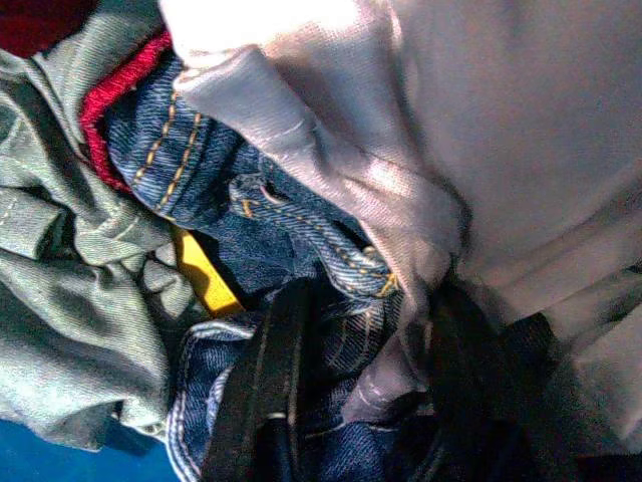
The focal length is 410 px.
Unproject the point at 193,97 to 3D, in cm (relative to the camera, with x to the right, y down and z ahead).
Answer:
(-1.9, -2.0, 5.8)

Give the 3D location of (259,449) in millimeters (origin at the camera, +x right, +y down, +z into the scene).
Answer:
(-10, 35, 66)

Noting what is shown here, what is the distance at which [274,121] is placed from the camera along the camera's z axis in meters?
0.060

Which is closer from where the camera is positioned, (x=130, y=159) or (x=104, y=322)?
(x=130, y=159)

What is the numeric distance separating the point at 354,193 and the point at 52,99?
65mm

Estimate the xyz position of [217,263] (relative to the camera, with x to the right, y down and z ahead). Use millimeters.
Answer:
(-30, 8, 116)

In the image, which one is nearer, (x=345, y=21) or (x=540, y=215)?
(x=345, y=21)

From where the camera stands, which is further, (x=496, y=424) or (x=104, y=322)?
(x=104, y=322)

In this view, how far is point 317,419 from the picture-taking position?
95 mm

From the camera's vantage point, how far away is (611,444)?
81 millimetres

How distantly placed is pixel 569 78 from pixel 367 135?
0.114ft

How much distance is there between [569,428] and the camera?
0.086m

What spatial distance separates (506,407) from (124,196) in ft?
0.296

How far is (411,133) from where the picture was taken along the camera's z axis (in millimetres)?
74

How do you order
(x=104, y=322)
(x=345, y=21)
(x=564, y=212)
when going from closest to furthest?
(x=345, y=21) → (x=564, y=212) → (x=104, y=322)

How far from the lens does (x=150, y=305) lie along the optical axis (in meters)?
0.111

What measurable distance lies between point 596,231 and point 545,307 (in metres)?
0.020

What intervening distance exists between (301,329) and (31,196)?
0.247ft

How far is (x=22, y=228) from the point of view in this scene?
9.9 cm

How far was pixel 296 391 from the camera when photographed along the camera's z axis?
0.071 m

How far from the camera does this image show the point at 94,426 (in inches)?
4.38

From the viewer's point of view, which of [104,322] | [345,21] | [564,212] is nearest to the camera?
[345,21]
